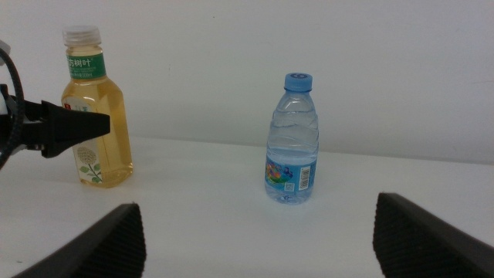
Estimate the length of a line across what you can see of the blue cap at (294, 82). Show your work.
Physical size ≈ 3.2 cm
Opposite edges: (285, 82), (311, 82)
Size in pixels = 311 - 285 = 26 px
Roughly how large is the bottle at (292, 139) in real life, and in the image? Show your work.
Physical size ≈ 16.9 cm
Opposite edges: (287, 203), (299, 74)
Size in pixels = √((299 - 287)² + (203 - 74)²) = 130 px
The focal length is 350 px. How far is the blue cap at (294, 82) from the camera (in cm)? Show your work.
Depth = focal length · physical size / size in pixels = 350 · 3.2 / 26 = 43.1 cm
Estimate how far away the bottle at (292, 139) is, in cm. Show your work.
Depth = focal length · physical size / size in pixels = 350 · 16.9 / 130 = 45.5 cm
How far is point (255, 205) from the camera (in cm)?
46.4
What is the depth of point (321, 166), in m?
0.574
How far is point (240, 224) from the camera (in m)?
0.427
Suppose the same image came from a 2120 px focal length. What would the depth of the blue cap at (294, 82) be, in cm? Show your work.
Depth = focal length · physical size / size in pixels = 2120 · 3.2 / 26 = 260.9 cm
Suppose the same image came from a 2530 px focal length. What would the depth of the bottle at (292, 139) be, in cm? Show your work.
Depth = focal length · physical size / size in pixels = 2530 · 16.9 / 130 = 328.9 cm
